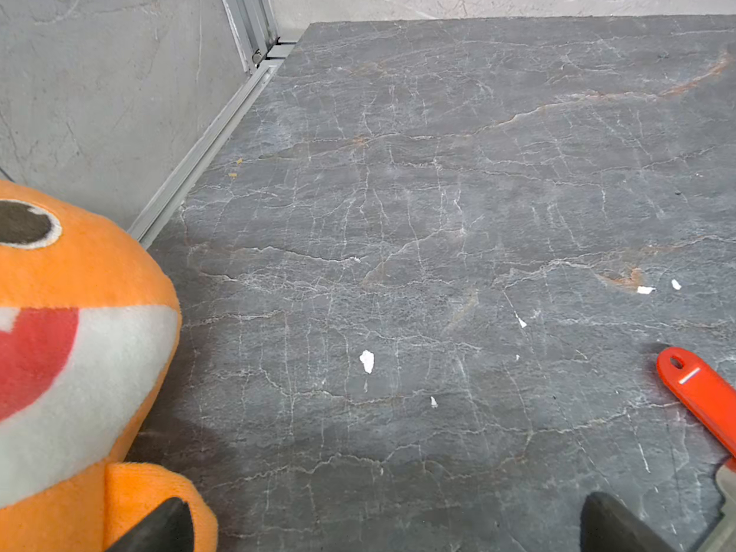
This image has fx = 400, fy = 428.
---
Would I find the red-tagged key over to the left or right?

right

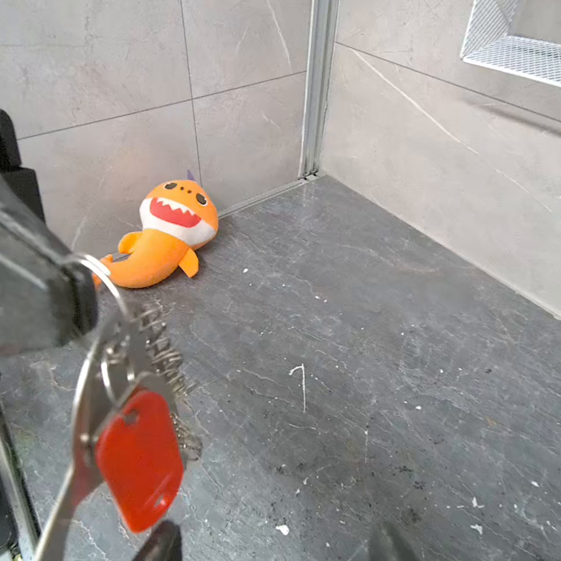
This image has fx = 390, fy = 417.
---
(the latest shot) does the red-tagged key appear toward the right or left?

left

